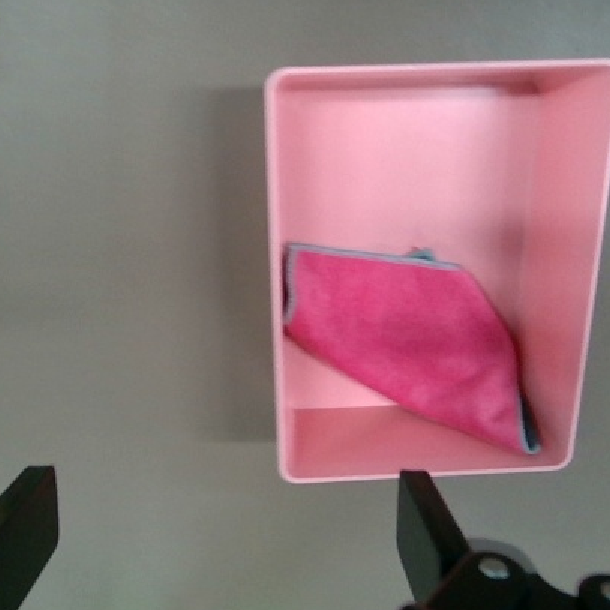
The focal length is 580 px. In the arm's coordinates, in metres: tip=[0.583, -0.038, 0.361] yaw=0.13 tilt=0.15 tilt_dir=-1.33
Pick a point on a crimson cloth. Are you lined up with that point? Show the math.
Crimson cloth: at (411, 351)
Going straight down, the gripper lands at: (248, 232)
Offset right in the image ≈ 0.148 m
Offset up in the image ≈ -0.111 m
Image right, in the arm's axes = (cos(yaw), sin(yaw)) = (cos(0.13), sin(0.13)) = (0.992, 0.130)
Image up, in the arm's axes = (-sin(yaw), cos(yaw)) = (-0.130, 0.992)
Move = offset right × image right + offset up × image up = 0.148 × (0.992, 0.130) + (-0.111) × (-0.130, 0.992) = (0.161, -0.091) m
Target = tip + move = (0.583, -0.038) + (0.161, -0.091) = (0.744, -0.129) m
Distance to move = √(0.161² + (-0.091)²) = 0.185 m
Lined up (within 0.02 m)? 0.185 ≥ 0.02, so no
